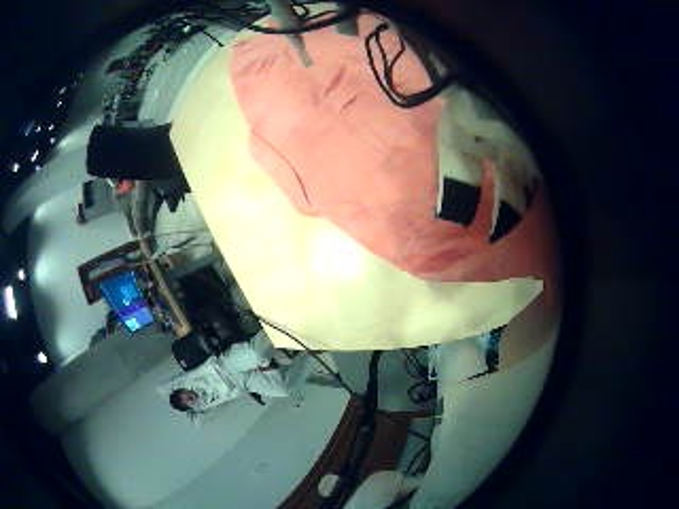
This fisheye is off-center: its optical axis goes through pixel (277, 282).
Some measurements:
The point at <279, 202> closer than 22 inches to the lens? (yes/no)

yes

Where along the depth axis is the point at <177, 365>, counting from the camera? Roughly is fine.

69 inches

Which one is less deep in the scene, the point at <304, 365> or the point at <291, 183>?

the point at <291, 183>

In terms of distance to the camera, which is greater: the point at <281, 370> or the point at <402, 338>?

the point at <281, 370>

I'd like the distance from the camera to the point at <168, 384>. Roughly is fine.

46 inches

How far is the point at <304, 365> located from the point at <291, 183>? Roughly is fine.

45 inches

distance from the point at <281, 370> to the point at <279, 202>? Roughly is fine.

46 inches

